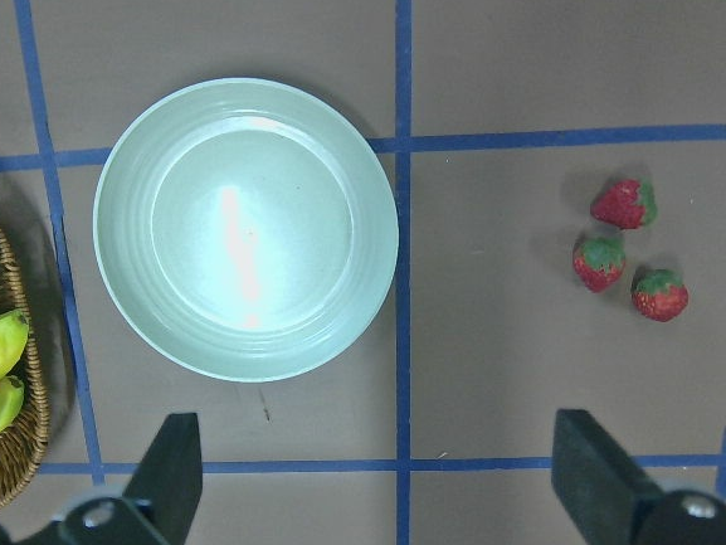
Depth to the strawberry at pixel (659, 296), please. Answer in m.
Roughly 0.375 meters.
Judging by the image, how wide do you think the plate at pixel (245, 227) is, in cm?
Roughly 19.3 centimeters.
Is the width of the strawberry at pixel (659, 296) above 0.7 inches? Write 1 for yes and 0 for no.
1
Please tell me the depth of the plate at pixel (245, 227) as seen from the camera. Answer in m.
Roughly 0.392 meters.
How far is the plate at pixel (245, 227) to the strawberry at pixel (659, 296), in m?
Roughly 0.271 meters.
